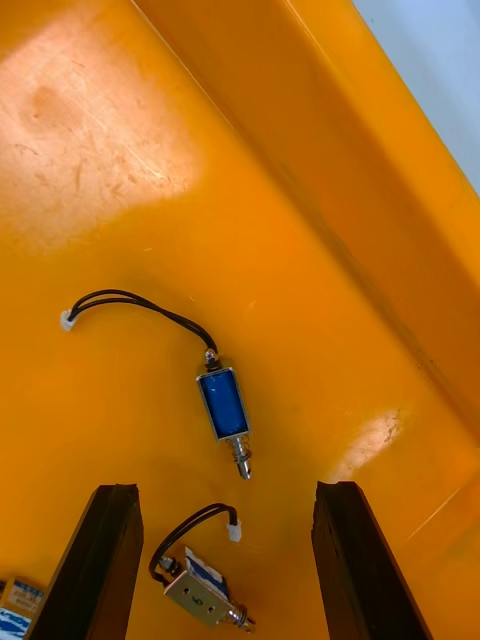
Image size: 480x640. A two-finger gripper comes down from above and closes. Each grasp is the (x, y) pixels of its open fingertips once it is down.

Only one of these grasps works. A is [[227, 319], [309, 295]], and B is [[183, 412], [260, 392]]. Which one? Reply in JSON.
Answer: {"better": "B", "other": "misses"}

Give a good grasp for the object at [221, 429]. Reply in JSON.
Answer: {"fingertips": [[179, 417], [263, 386]]}

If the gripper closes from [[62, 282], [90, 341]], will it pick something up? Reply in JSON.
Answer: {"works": true}

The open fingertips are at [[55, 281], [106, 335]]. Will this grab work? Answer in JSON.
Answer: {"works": true}

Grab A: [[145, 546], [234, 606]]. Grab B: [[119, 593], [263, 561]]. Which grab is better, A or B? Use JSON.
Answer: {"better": "B", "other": "finger_hits_object"}

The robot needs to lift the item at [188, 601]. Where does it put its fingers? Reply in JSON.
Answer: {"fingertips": [[131, 593], [249, 561]]}

